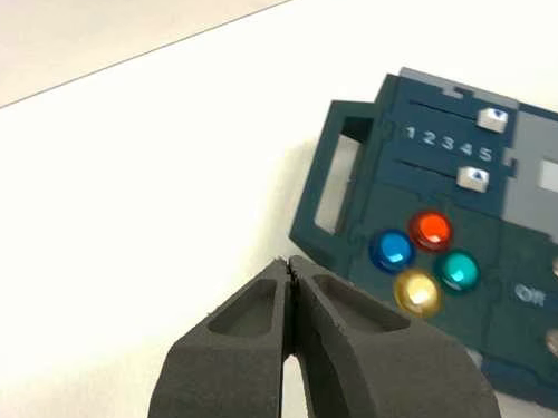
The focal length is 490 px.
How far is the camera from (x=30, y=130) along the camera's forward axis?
45.4cm

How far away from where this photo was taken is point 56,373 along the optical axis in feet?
1.250

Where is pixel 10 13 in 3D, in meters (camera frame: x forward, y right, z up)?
(0.383, -0.222, 0.162)

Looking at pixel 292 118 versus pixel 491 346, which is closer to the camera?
pixel 491 346

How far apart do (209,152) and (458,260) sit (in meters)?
0.242

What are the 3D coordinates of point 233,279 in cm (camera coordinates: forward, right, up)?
(41.9, -3.9, -6.1)

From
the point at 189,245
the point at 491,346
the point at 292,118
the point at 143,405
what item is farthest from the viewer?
the point at 292,118

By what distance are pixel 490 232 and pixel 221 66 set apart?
303mm

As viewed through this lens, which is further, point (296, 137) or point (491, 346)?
point (296, 137)

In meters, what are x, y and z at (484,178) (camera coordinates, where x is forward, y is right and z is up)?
(0.357, 0.149, 0.022)

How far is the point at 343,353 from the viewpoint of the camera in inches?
3.36

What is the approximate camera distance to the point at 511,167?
14.88 inches

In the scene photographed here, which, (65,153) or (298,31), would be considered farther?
(298,31)

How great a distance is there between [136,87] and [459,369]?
1.519ft

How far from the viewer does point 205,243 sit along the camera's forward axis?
428mm

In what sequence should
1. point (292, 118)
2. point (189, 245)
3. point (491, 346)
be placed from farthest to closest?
point (292, 118), point (189, 245), point (491, 346)

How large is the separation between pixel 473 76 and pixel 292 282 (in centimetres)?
46.8

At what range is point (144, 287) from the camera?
41.1 centimetres

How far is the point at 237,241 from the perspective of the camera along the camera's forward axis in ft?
1.413

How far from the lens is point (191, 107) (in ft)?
1.561

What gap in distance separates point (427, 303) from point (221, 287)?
6.77 inches

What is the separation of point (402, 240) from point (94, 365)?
260mm

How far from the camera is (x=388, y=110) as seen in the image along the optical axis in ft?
1.268
